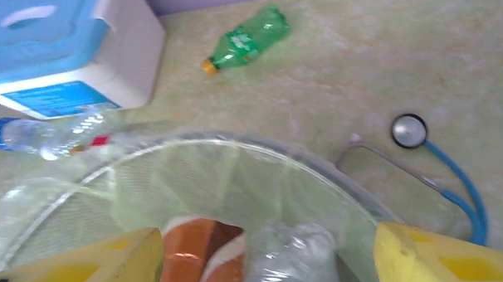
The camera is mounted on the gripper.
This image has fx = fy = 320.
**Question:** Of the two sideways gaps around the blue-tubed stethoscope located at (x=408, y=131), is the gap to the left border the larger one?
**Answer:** yes

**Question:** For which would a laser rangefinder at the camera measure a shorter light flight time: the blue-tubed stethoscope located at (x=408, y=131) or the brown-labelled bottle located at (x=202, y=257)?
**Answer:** the brown-labelled bottle

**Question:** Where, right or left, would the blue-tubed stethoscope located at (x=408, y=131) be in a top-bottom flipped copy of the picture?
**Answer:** right

